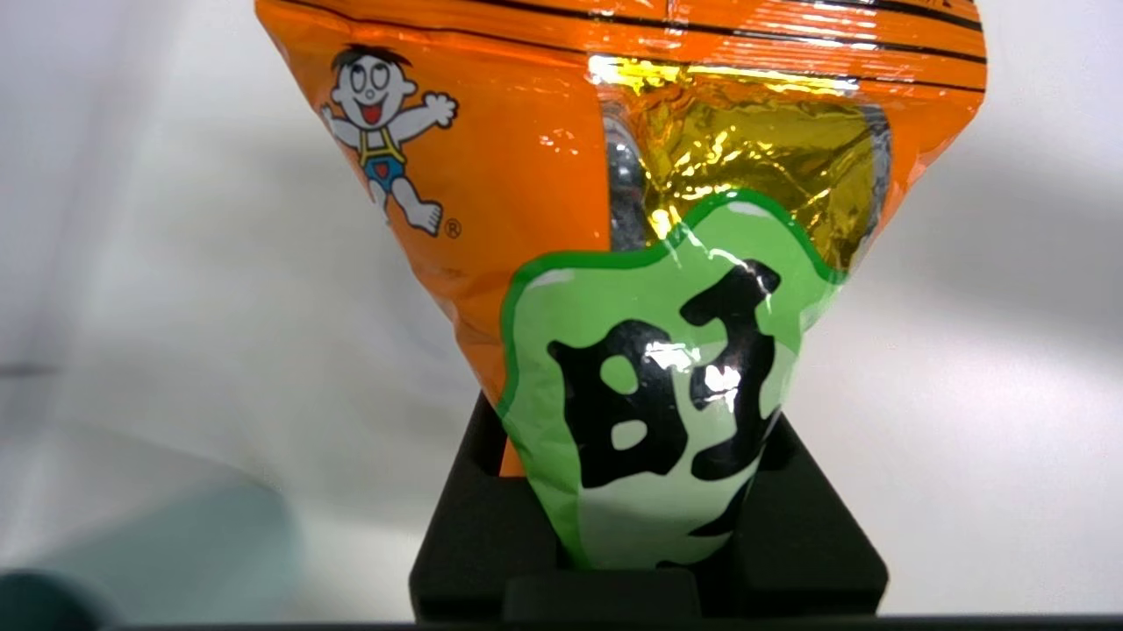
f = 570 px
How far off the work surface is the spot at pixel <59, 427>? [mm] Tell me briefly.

Its height is 0 mm.

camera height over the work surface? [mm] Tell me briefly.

The camera is at 262 mm.

